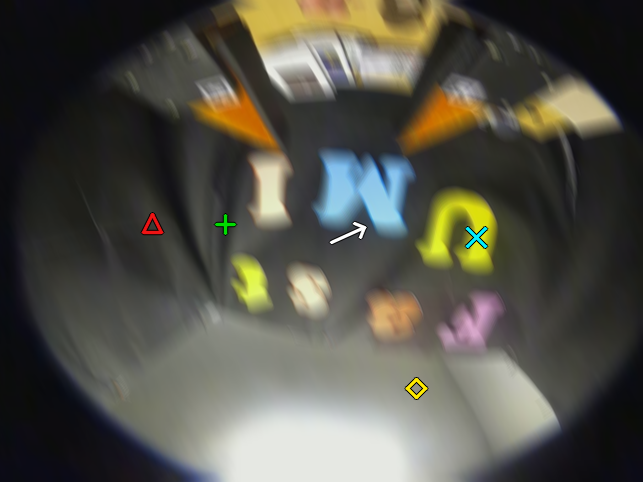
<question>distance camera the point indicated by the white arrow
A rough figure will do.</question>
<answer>It's 90 cm away.</answer>
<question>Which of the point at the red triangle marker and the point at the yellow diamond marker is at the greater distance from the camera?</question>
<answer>That's the point at the yellow diamond marker.</answer>
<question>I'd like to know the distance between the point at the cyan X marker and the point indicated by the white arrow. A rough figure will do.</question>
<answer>About 51 cm apart.</answer>
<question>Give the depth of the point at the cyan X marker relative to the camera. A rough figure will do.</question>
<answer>The depth is 78 cm.</answer>
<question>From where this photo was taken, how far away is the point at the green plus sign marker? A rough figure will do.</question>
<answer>I'd say 107 cm.</answer>
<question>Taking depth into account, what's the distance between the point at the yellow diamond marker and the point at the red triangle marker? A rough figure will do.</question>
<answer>~279 cm</answer>
